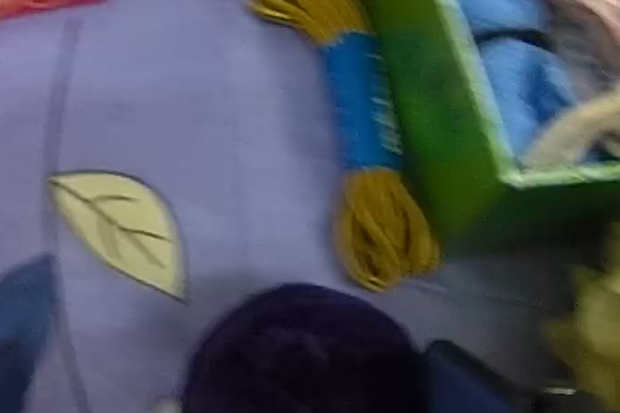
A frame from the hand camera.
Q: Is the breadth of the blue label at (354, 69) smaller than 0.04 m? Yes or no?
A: Yes
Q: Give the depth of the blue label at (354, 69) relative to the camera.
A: 0.230 m
